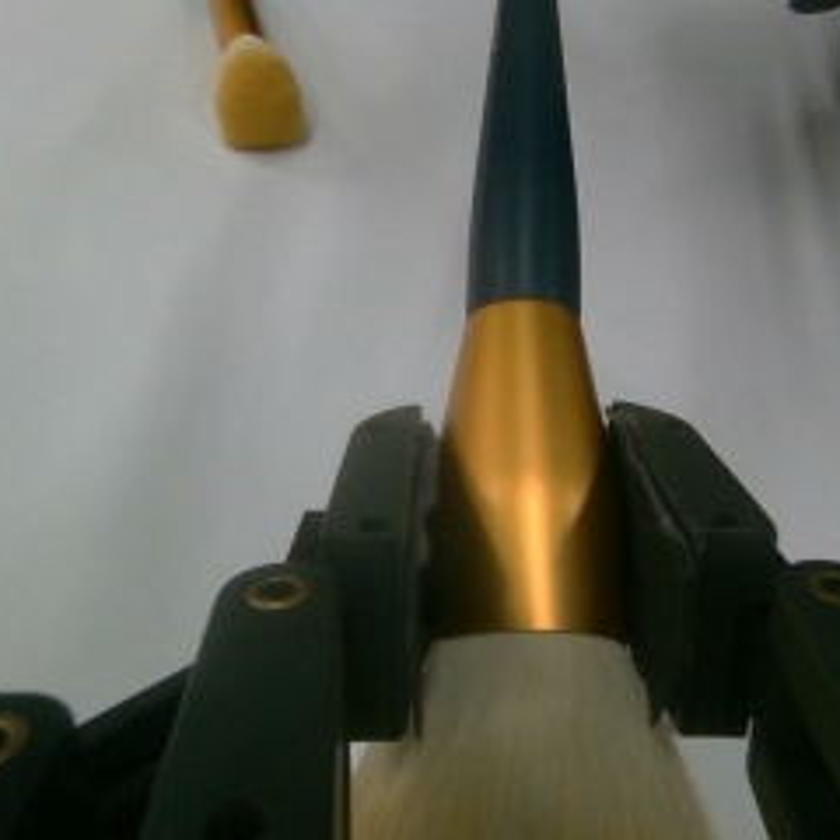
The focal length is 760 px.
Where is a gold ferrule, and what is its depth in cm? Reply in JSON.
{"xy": [530, 568], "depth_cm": 7.8}
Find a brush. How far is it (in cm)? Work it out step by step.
Pixel: (257, 92)
Edges: (217, 76), (290, 73)
Apparent size = √((290 − 217)² + (76 − 73)²) = 73 px
Real size ≈ 2.3 cm
Depth = focal length × real size ÷ apparent size = 760 × 2.3 ÷ 73 = 23.9 cm
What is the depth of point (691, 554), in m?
0.069
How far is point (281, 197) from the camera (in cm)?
24.6
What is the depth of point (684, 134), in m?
0.307
